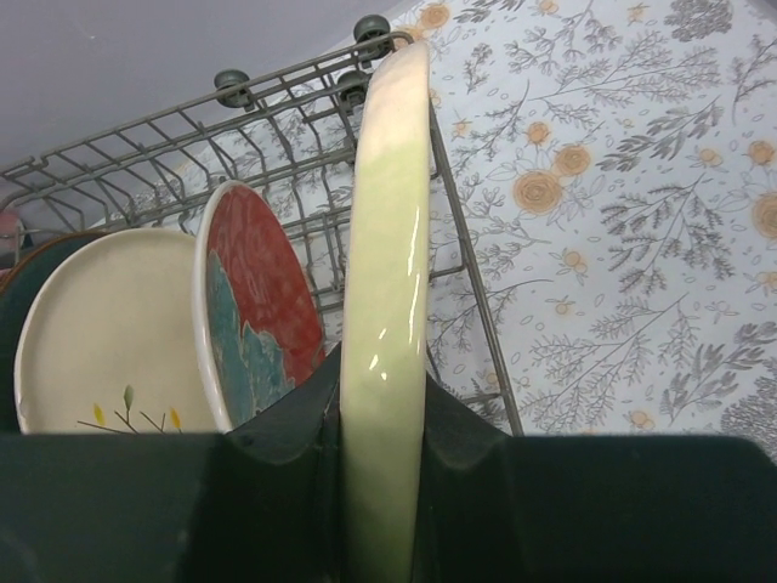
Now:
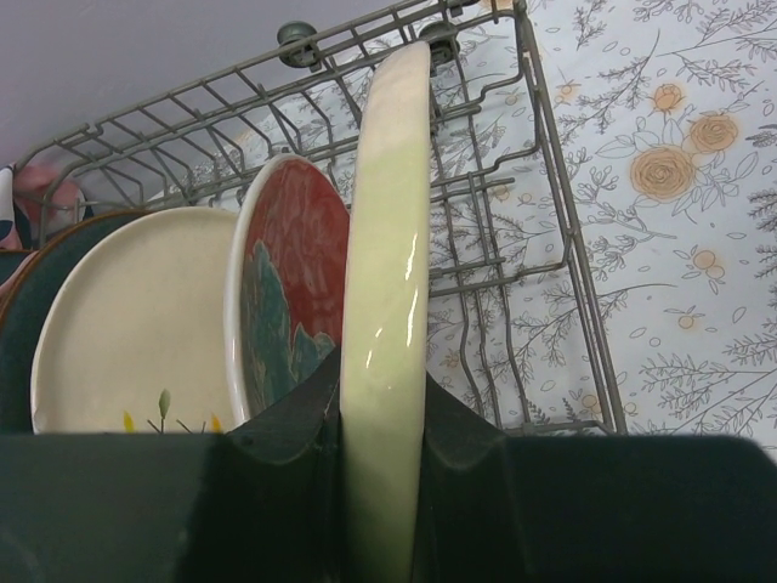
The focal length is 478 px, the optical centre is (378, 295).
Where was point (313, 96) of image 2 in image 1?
[247, 131]
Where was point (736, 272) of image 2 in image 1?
[595, 268]
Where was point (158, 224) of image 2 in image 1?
[117, 243]
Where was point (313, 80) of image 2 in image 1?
[247, 118]
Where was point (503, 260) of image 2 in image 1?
hidden
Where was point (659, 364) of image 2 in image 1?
[544, 344]
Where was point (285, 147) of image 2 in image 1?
[223, 176]
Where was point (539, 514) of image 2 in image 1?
on the gripper
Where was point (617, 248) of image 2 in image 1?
[507, 253]
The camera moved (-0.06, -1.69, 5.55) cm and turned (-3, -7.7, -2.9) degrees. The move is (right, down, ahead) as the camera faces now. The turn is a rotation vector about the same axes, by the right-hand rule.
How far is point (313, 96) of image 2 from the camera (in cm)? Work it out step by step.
Same point in image 1: (247, 131)
Lens distortion: small
Corrected for the turn = (247, 131) rotated by (3, 7.7, 2.9) degrees = (321, 102)
Parallax in x = 321 - 313 = 8 px, too small to triangulate
Depth ≈ 42.1 cm
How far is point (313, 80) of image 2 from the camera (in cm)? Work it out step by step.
Same point in image 1: (247, 118)
Lens distortion: small
Corrected for the turn = (247, 118) rotated by (3, 7.7, 2.9) degrees = (322, 89)
Parallax in x = 322 - 313 = 9 px, too small to triangulate
Depth ≈ 34.6 cm
